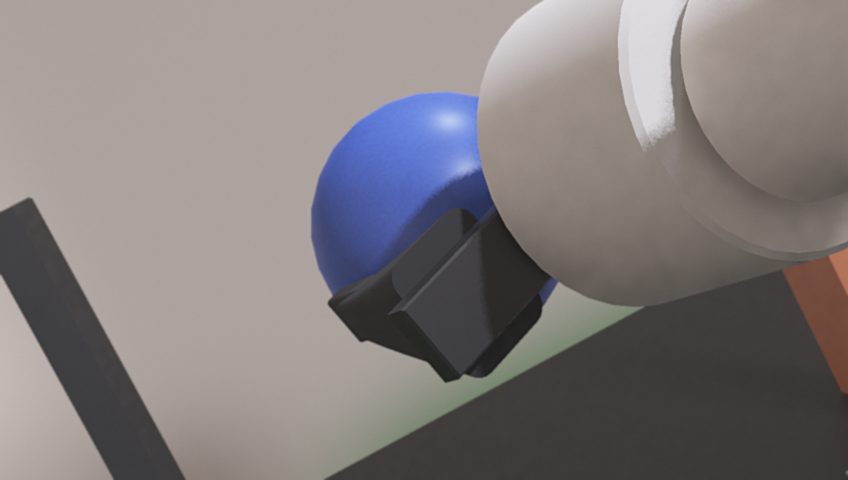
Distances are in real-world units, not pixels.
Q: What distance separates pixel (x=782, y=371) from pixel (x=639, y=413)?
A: 0.4 m.
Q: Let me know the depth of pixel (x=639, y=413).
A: 4.0 m.
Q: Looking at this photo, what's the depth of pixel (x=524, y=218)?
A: 0.3 m.
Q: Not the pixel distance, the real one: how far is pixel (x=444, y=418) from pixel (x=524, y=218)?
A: 4.6 m.
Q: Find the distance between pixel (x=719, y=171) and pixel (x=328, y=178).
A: 0.1 m.
